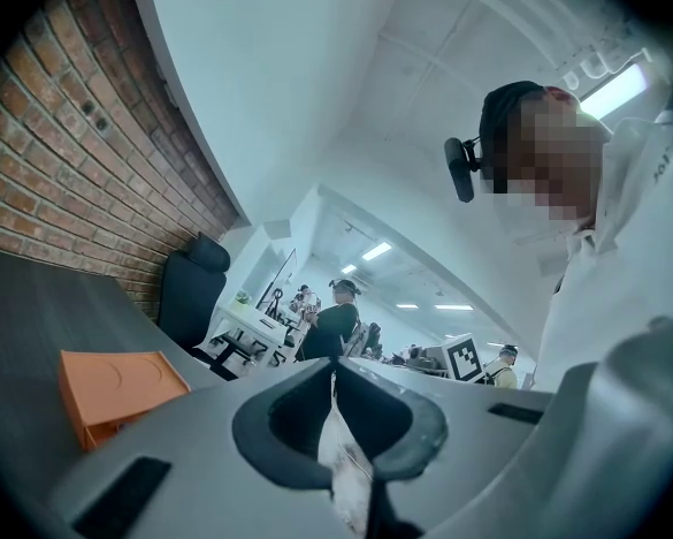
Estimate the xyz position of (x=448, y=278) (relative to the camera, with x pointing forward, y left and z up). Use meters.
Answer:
(1.799, -1.270, -0.093)

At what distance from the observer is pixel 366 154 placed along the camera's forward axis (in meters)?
1.641

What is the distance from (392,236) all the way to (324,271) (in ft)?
11.330

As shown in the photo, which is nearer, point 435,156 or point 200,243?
point 200,243

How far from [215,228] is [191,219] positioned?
251 mm

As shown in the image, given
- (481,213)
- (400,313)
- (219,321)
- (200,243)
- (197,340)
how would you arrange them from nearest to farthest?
(200,243), (197,340), (219,321), (481,213), (400,313)

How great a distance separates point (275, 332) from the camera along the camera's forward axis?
1.435 m

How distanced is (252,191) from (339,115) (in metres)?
1.176

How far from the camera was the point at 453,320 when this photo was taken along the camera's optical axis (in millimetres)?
4290

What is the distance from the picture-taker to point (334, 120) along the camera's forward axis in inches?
51.07

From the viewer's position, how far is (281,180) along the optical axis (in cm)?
120.0

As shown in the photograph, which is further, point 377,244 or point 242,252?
point 377,244

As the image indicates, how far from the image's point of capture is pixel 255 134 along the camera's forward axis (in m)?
0.657

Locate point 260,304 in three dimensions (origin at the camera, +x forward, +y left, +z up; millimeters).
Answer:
(2075, 969, -449)

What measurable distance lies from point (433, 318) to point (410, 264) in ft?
6.598

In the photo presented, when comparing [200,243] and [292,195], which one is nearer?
[200,243]

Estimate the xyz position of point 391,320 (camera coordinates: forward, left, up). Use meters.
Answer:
(4.751, -1.587, -1.459)

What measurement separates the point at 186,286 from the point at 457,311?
5.394 meters

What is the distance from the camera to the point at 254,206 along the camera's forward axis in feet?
3.525

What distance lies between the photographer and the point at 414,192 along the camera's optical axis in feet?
5.574

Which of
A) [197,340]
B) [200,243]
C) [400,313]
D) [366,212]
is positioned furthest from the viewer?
[400,313]

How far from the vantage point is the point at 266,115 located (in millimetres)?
624

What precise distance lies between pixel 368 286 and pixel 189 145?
189.26 inches
